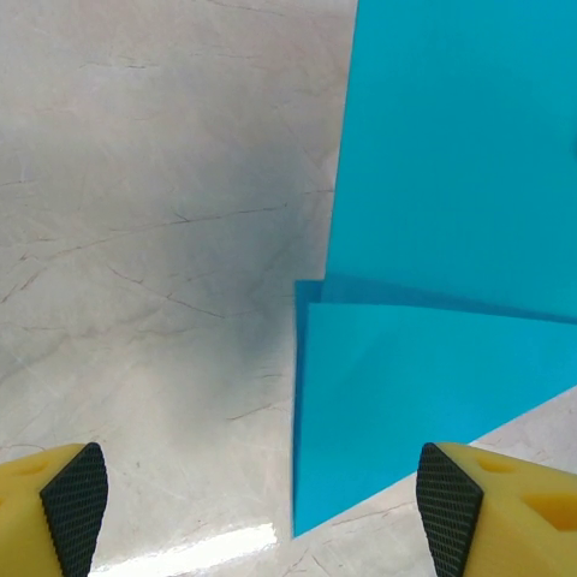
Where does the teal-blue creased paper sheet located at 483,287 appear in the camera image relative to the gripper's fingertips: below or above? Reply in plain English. The teal-blue creased paper sheet located at 483,287 appears above the gripper's fingertips in the camera image.
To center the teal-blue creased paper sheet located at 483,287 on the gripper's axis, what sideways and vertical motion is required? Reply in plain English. The alignment correction needed for the teal-blue creased paper sheet located at 483,287 in the gripper's own frame is 0.070 m right and 0.009 m up.
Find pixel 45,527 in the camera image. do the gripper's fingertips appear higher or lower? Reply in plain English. The gripper's fingertips are higher in the camera image.
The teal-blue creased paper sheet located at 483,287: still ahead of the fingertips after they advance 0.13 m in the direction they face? nope
